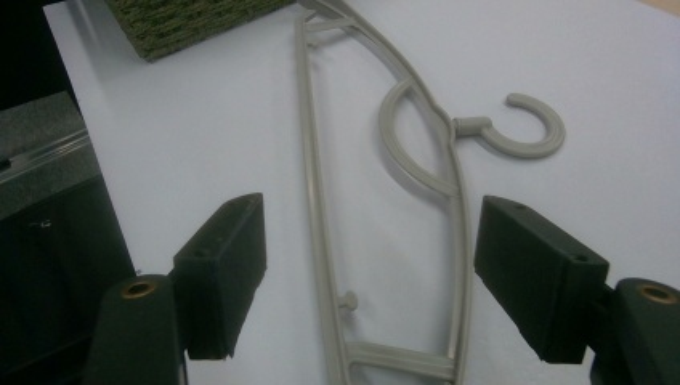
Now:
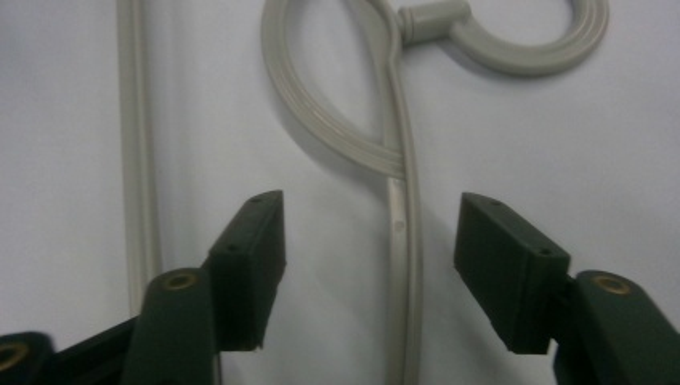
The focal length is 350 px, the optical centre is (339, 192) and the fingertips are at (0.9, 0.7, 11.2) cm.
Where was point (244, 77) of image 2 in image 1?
[364, 143]
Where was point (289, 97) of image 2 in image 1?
[393, 149]
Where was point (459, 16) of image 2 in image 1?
[485, 125]
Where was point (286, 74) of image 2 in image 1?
[391, 138]
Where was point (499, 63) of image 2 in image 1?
[508, 150]
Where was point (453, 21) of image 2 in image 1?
[482, 127]
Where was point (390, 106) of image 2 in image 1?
[450, 164]
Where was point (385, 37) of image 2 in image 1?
[447, 131]
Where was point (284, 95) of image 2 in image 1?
[390, 147]
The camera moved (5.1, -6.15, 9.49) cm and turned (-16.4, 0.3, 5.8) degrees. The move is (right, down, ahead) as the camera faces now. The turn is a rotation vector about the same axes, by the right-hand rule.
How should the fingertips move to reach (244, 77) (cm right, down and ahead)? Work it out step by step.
Same point in image 1: (364, 143)
Lens distortion: small
Corrected for the turn = (364, 143) rotated by (16.4, -0.3, -5.8) degrees = (353, 31)
Shift in x = 353 − 244 = 109 px
Pixels from centre = 353 − 339 = 14 px
Depth = (focal length × move right − pixels from centre × move ahead) ÷ shift = (350 × 5.1 − 14 × 9.49) ÷ 109 = (1785 − 132.86) ÷ 109 = 1652.14 ÷ 109 = 15.2 cm
Right of the camera = (x − centre x) × depth ÷ focal length = (244 − 339) × 15.2 ÷ 350 = -4.1 cm
Down from the camera = (y − centre y) × depth ÷ focal length = (77 − 192) × 15.2 ÷ 350 = -5.0 cm
From the fingertips = (right, down, depth) − fingertips = (-4.1, -5.0, 15.2) − (0.9, 0.7, 11.2) = (-5.0, -5.7, 4.0) cm
Between the fingers? no
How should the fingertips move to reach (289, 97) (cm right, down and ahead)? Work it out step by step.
Same point in image 1: (393, 149)
Lens distortion: small
Corrected for the turn = (393, 149) rotated by (16.4, -0.3, -5.8) degrees = (385, 35)
Shift in x = 385 − 289 = 96 px
Pixels from centre = 385 − 339 = 46 px
Depth = (focal length × move right − pixels from centre × move ahead) ÷ shift = (350 × 5.1 − 46 × 9.49) ÷ 96 = (1785 − 436.54) ÷ 96 = 1348.46 ÷ 96 = 14.0 cm
Right of the camera = (x − centre x) × depth ÷ focal length = (289 − 339) × 14.0 ÷ 350 = -2.0 cm
Down from the camera = (y − centre y) × depth ÷ focal length = (97 − 192) × 14.0 ÷ 350 = -3.8 cm
From the fingertips = (right, down, depth) − fingertips = (-2.0, -3.8, 14.0) − (0.9, 0.7, 11.2) = (-2.9, -4.5, 2.8) cm
Between the fingers? no
